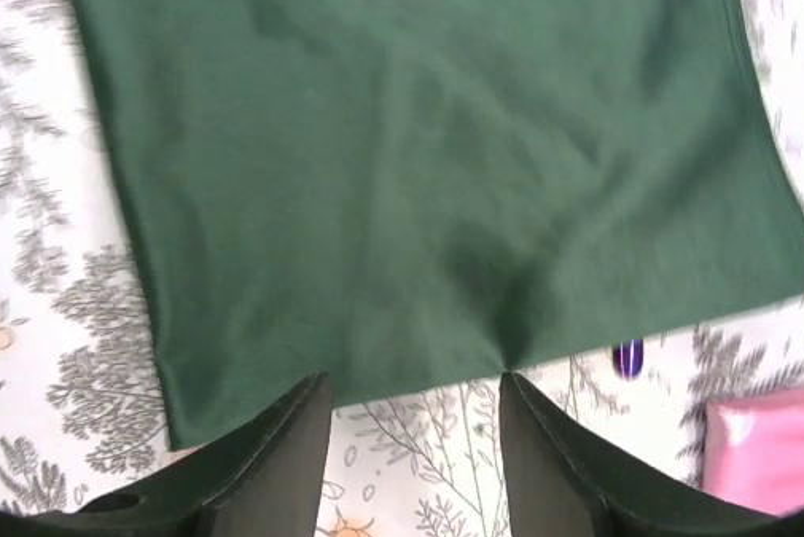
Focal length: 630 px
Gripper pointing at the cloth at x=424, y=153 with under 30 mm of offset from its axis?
yep
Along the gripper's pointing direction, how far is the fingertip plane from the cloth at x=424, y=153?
11 cm
